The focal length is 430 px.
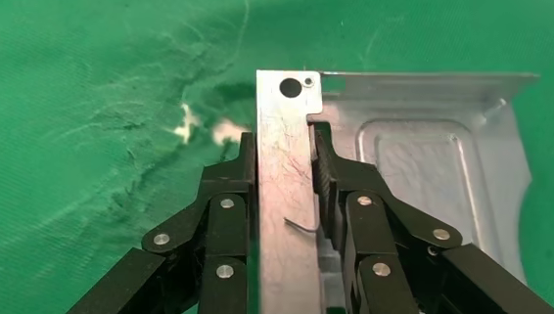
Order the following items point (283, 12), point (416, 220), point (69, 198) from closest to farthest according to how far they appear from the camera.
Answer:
point (416, 220), point (69, 198), point (283, 12)

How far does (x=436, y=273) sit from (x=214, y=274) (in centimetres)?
4.8

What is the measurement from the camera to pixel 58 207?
6.44 inches

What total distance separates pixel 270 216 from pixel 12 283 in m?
0.103

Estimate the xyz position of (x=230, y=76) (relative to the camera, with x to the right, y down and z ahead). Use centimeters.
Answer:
(-2.1, -3.6, 19.0)

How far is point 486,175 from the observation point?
0.583 feet

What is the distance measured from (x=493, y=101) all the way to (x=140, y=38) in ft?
0.513

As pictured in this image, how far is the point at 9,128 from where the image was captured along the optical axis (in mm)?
167

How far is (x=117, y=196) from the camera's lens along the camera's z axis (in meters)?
0.167

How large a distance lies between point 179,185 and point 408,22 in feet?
0.453

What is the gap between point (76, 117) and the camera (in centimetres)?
17.3

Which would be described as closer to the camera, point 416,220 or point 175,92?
point 416,220

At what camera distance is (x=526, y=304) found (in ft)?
0.260

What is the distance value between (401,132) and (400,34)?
0.061 metres

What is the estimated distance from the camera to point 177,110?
18.1 cm

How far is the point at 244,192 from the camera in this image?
113 mm

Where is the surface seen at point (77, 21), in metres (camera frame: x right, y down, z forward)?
(-0.088, -0.060, 0.184)

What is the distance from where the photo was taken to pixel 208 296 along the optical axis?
0.263 feet

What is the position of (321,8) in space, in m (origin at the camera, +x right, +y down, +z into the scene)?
(0.022, -0.073, 0.207)

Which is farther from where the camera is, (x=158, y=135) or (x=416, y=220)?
(x=158, y=135)

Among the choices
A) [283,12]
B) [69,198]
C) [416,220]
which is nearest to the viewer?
[416,220]

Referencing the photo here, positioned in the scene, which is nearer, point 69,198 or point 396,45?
point 69,198

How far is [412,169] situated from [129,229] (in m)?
0.115
